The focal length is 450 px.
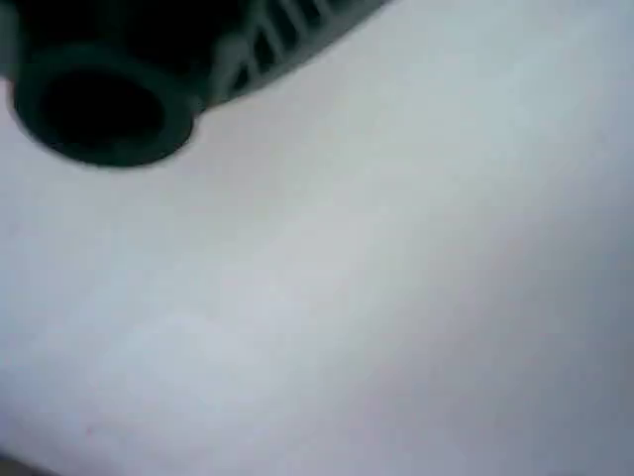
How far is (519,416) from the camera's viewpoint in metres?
0.30

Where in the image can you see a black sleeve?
(99, 111)

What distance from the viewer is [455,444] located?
0.32 metres

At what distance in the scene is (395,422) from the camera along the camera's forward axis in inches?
12.18

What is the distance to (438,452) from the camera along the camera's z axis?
0.32 m

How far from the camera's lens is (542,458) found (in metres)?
0.32

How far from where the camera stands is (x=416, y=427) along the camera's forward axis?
1.018 ft
